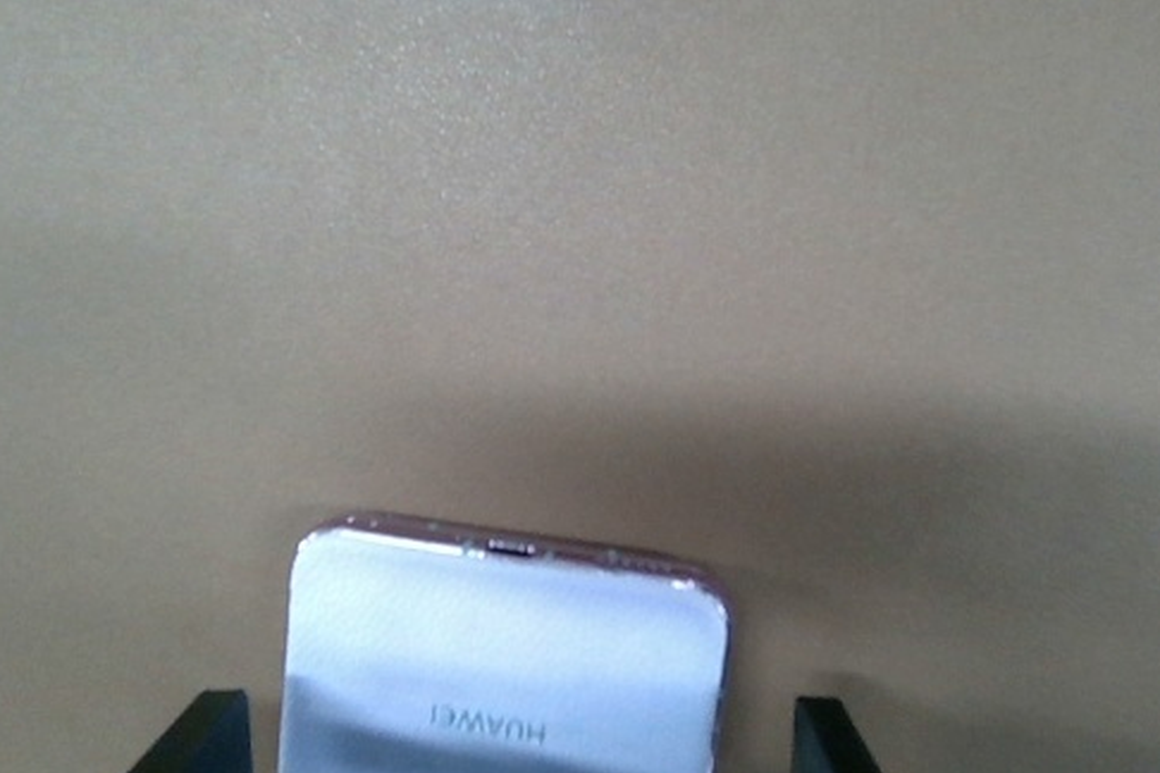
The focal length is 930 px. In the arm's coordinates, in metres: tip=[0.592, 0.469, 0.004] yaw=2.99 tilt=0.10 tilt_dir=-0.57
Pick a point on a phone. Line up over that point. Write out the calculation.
Phone: pixel (502, 750)
Spot straight below the gripper: (530, 719)
Offset right in the image ≈ -0.003 m
Offset up in the image ≈ -0.001 m
Image right, in the arm's axes = (cos(yaw), sin(yaw)) = (cos(2.99), sin(2.99)) = (-0.989, 0.151)
Image up, in the arm's axes = (-sin(yaw), cos(yaw)) = (-0.151, -0.989)
Move = offset right × image right + offset up × image up = -0.003 × (-0.989, 0.151) + (-0.001) × (-0.151, -0.989) = (0.003, 0.001) m
Goal = tip + move = (0.592, 0.469) + (0.003, 0.001) = (0.595, 0.470) m
Length of the move = √(0.003² + 0.001²) = 0.003 m
Lined up before moving (within 0.02 m)? 0.003 < 0.02, so yes
